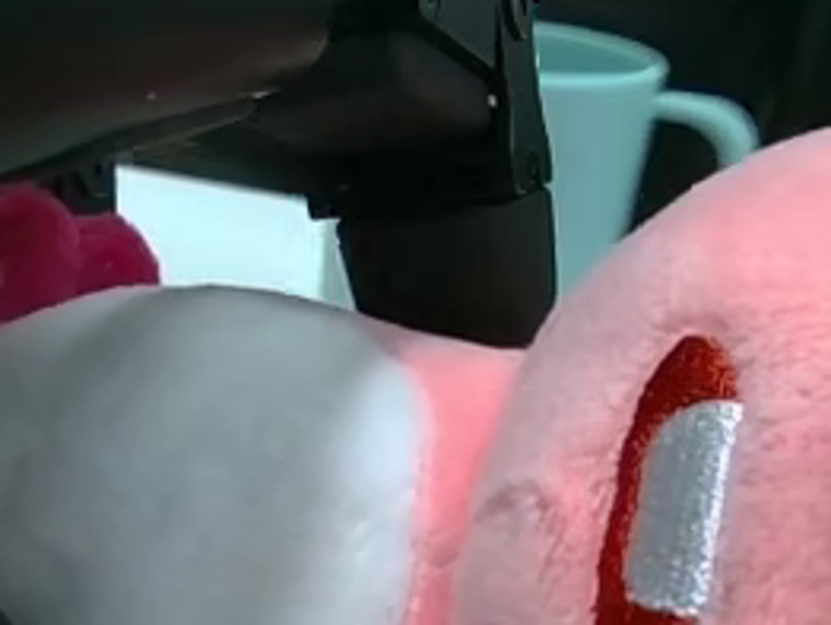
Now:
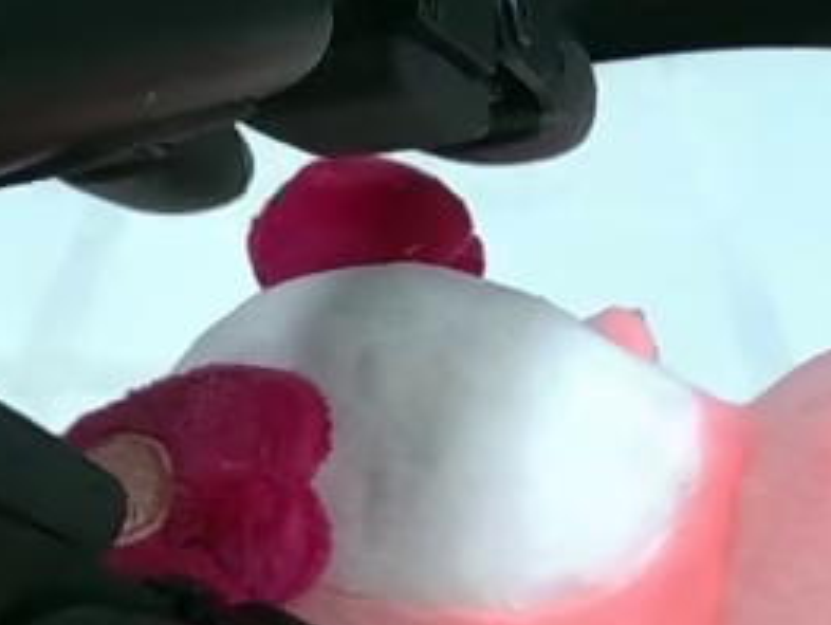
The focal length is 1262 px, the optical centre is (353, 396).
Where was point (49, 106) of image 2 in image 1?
on the gripper
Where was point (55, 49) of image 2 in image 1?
on the gripper
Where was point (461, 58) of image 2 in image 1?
on the gripper
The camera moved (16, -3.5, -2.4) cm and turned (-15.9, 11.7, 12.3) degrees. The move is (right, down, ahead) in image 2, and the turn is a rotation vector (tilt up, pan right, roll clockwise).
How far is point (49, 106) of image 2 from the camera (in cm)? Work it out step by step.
In image 1: it moves with the camera, so can't triangulate
Depth ≈ 7.3 cm
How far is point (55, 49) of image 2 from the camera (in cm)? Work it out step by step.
In image 1: it moves with the camera, so can't triangulate
Depth ≈ 7.2 cm
